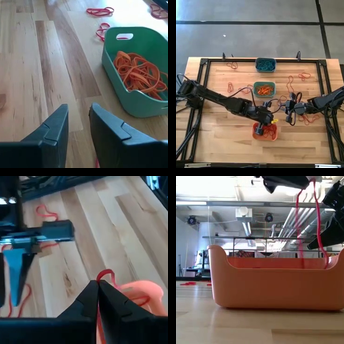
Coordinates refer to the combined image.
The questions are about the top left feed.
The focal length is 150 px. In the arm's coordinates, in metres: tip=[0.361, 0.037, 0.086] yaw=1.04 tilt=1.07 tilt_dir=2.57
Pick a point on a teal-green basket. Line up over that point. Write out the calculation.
Teal-green basket: at (149, 75)
Where the gripper would land: (68, 151)
Offset right in the picture ≈ 0.126 m
Offset up in the picture ≈ 0.109 m
Picture right, in the arm's axes = (cos(yaw), sin(yaw)) = (cos(1.04), sin(1.04)) = (0.506, 0.862)
Picture up, in the arm's axes = (-sin(yaw), cos(yaw)) = (-0.862, 0.506)
Move = offset right * picture right + offset up * picture up = 0.126 * (0.506, 0.862) + 0.109 * (-0.862, 0.506) = (-0.030, 0.164) m
Goal = tip + move = (0.361, 0.037) + (-0.030, 0.164) = (0.331, 0.201) m
Distance to move = sqrt((-0.030)^2 + 0.164^2) = 0.167 m
Lined up before moving (within 0.02 m)? 0.167 >= 0.02, so no
